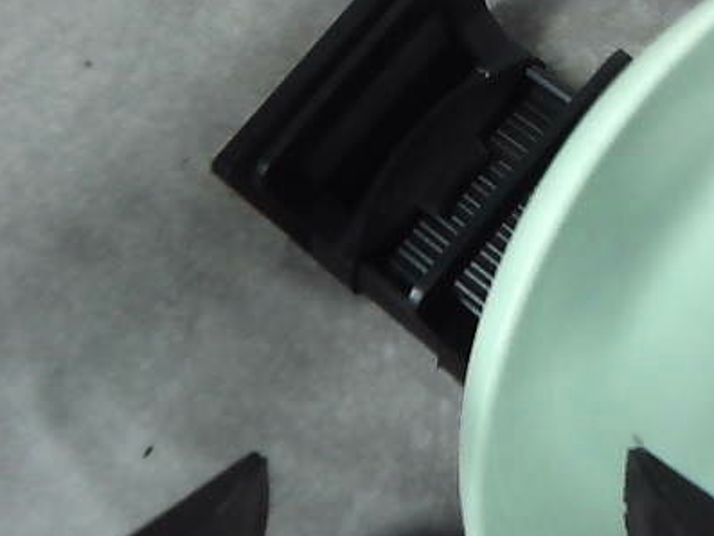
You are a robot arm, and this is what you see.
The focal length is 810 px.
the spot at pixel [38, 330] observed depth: 36.0 cm
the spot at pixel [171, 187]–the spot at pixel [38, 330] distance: 8.2 cm
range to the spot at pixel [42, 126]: 38.6 cm
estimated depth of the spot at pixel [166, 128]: 36.8 cm
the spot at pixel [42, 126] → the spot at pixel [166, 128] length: 6.1 cm
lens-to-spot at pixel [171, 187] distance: 36.0 cm
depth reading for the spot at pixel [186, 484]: 32.5 cm
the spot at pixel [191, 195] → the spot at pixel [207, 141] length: 2.5 cm
